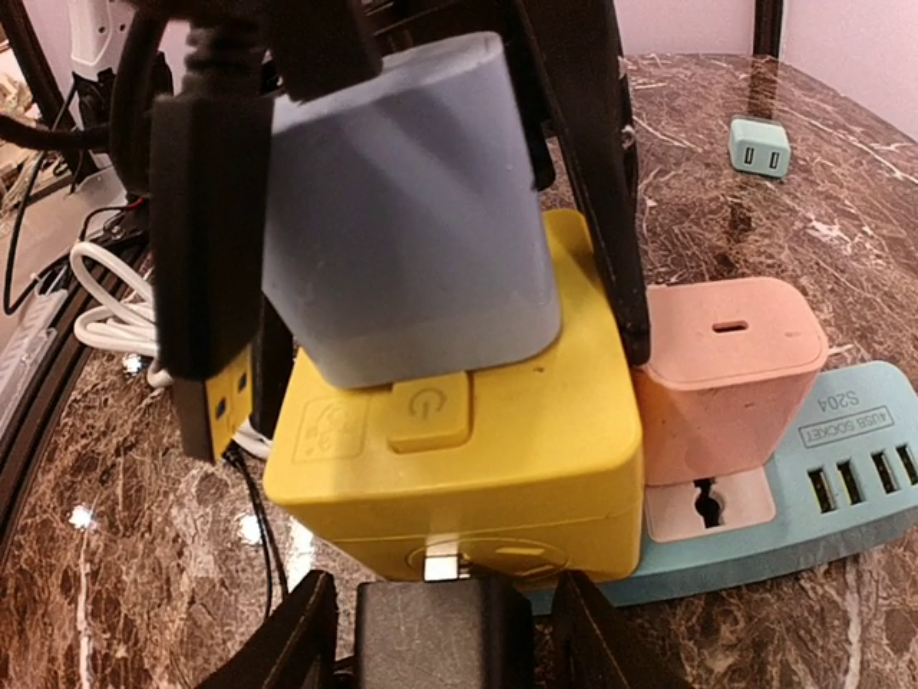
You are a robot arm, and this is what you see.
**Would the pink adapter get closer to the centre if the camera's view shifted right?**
yes

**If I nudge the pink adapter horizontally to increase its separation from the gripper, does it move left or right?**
right

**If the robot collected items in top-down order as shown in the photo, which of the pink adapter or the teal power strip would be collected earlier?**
the pink adapter

